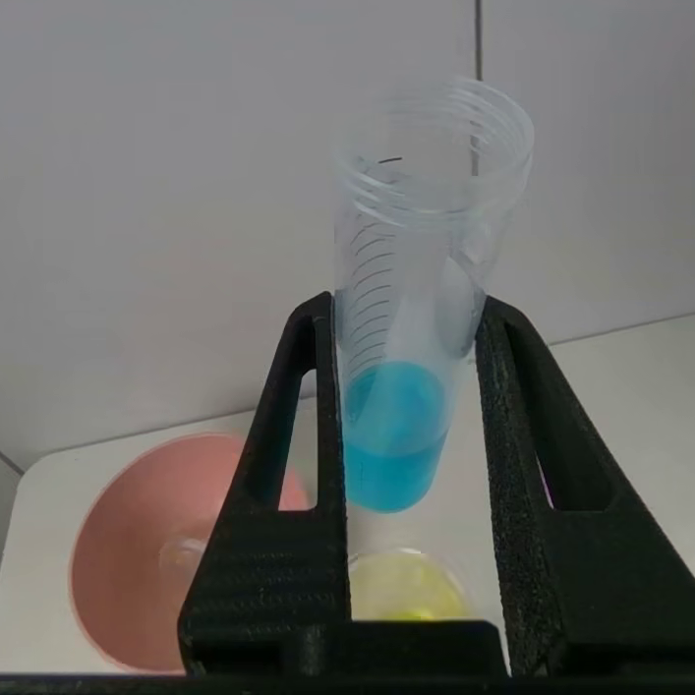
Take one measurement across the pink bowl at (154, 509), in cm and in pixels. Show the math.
Actual span: about 13.6 cm
Opposite edges: (113, 660), (174, 440)
Span in pixels = sqrt((174 - 113)^2 + (660 - 440)^2) = 228 px
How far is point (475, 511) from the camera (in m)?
0.448
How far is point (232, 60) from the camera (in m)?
0.306
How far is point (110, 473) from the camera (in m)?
0.515
